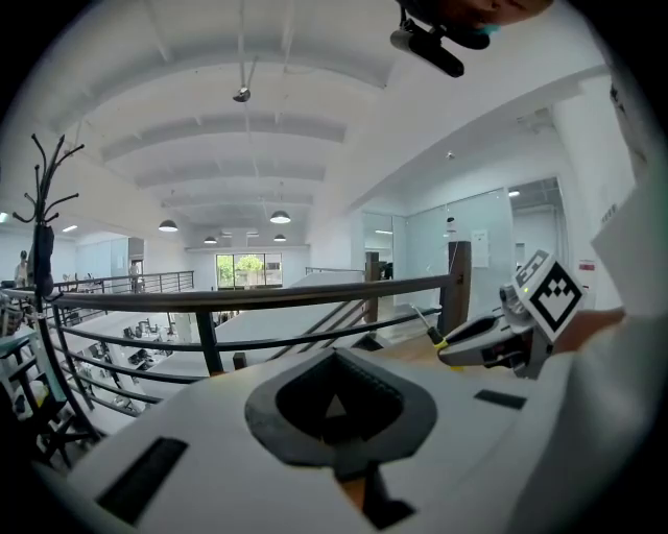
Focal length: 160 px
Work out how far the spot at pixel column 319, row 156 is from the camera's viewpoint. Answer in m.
3.56
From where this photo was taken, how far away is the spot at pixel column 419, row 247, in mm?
3742
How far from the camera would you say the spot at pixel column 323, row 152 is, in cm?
340
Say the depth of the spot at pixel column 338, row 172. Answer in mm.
3243
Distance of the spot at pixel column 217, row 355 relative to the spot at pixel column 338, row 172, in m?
3.75
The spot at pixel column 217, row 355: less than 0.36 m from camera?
No.
